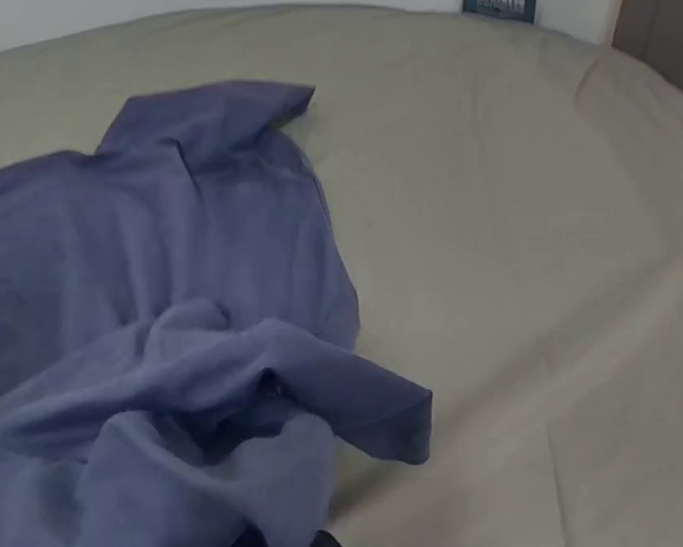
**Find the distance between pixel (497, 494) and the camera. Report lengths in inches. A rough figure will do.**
It's 8 in away.

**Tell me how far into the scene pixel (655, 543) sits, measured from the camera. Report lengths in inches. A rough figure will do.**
Looks like 8 in.

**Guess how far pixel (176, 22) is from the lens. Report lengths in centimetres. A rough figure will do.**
I'd estimate 78 cm.

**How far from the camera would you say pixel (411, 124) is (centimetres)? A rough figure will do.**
That's 47 cm.

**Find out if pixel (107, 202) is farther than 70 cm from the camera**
No

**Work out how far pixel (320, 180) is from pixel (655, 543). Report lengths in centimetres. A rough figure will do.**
approx 36 cm

